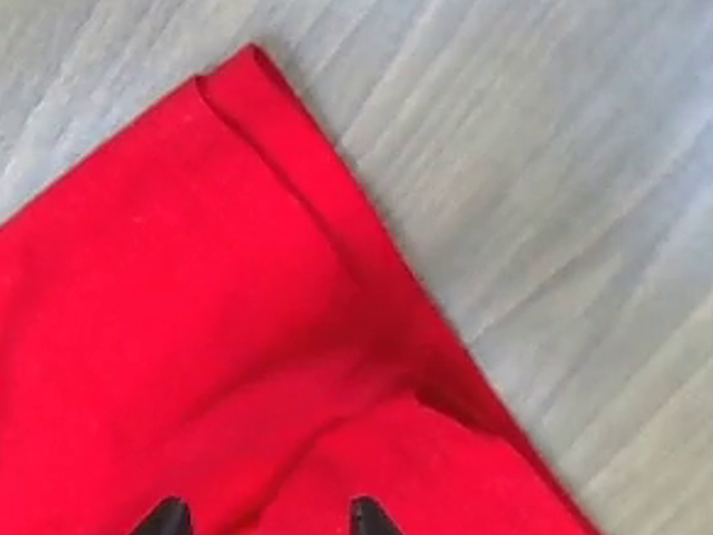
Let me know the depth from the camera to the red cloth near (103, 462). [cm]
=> About 26.7 centimeters.
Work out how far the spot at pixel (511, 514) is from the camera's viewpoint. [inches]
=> About 10.1 inches.
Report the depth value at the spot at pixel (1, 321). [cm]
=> About 25.7 centimeters.
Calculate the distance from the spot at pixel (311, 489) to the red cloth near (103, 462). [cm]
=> About 6.0 centimeters.
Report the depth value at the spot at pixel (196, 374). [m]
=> About 0.256 meters.
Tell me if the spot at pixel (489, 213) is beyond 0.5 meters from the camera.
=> No.
